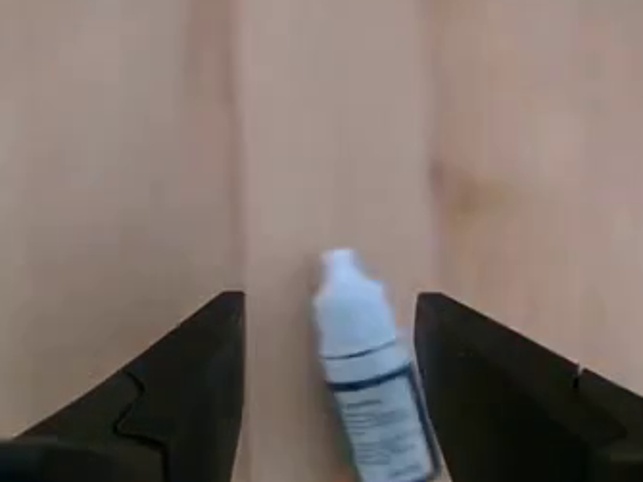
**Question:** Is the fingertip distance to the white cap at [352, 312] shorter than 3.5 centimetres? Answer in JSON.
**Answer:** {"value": true}

